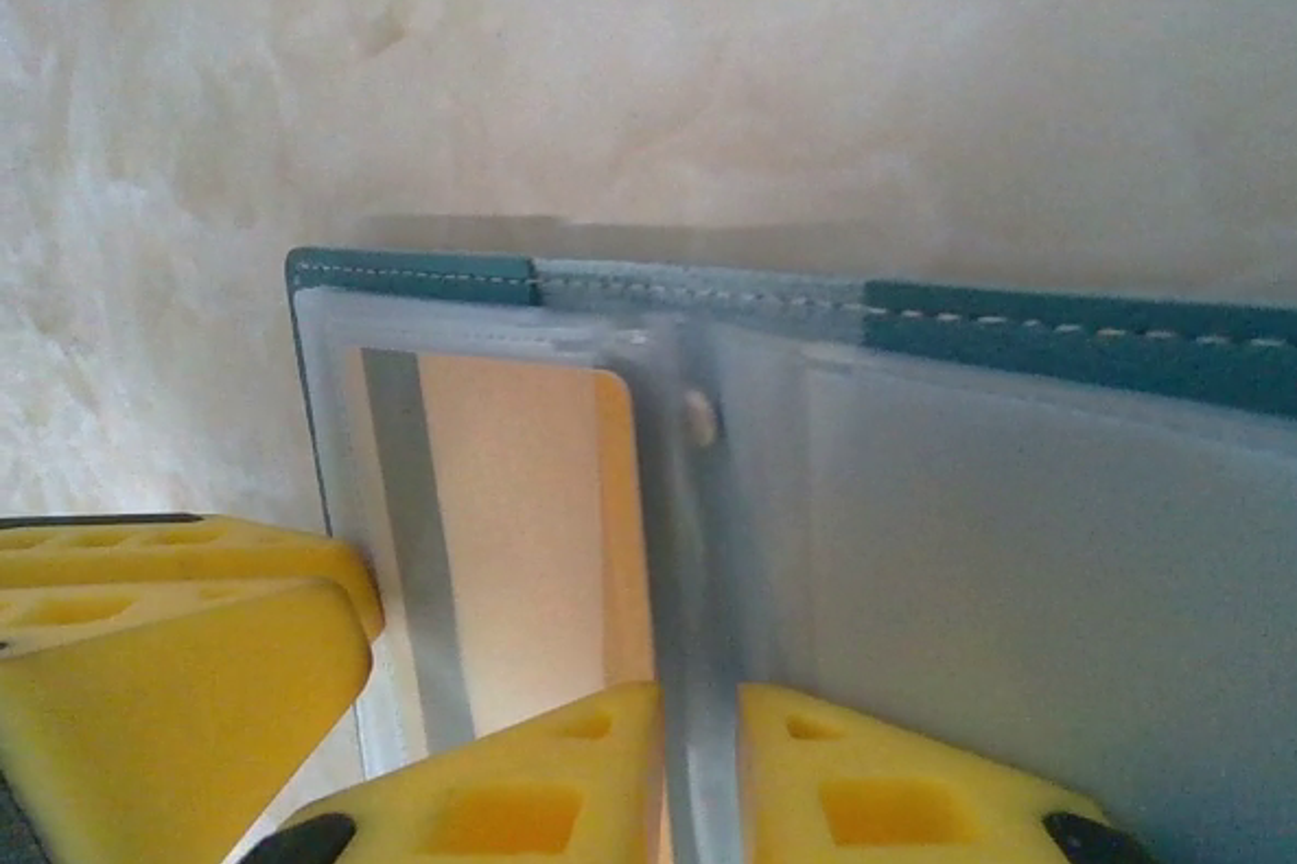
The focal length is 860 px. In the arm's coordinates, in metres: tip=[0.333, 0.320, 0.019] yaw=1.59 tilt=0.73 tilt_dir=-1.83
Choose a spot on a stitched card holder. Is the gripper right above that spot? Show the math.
Stitched card holder: at (1138, 346)
Going straight down, the gripper lands at: (706, 725)
Offset right in the picture ≈ 0.037 m
Offset up in the picture ≈ 0.046 m
Picture right, in the arm's axes = (cos(yaw), sin(yaw)) = (cos(1.59), sin(1.59)) = (-0.019, 1.000)
Picture up, in the arm's axes = (-sin(yaw), cos(yaw)) = (-1.000, -0.019)
Move = offset right × picture right + offset up × picture up = 0.037 × (-0.019, 1.000) + 0.046 × (-1.000, -0.019) = (-0.047, 0.036) m
Target = tip + move = (0.333, 0.320) + (-0.047, 0.036) = (0.286, 0.356) m
Distance to move = √((-0.047)² + 0.036²) = 0.059 m
Lined up (within 0.02 m)? 0.059 ≥ 0.02, so no
